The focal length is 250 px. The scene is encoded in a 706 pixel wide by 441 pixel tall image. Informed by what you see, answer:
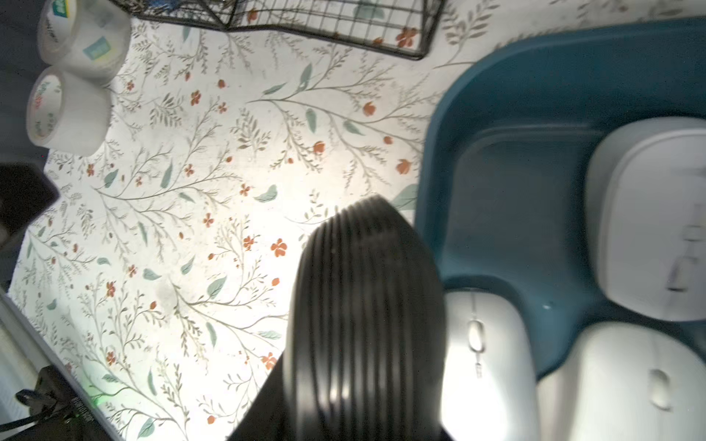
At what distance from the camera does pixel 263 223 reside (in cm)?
24.4

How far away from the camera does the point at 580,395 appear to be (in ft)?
0.427

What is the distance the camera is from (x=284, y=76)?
246 millimetres

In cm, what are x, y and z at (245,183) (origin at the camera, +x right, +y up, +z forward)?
(-9.9, 3.1, 25.5)

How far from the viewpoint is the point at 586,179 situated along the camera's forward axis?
151 millimetres

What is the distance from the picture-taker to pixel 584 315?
0.150 meters

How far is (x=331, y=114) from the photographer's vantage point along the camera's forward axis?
0.225 metres

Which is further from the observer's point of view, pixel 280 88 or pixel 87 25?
pixel 87 25

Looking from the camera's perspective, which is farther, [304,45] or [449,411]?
[304,45]

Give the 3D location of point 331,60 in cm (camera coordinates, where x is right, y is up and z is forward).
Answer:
(-1.0, 13.4, 22.8)

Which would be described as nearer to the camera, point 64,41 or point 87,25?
point 87,25

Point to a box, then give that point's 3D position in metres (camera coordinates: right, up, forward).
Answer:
(515, 195), at (0.117, 0.013, 0.167)

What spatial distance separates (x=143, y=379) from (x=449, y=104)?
1.313 feet

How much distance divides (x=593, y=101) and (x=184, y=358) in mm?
394

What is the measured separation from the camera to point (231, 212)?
0.850ft

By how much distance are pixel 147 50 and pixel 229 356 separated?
0.371 m

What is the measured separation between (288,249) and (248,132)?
4.82 inches

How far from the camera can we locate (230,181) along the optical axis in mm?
262
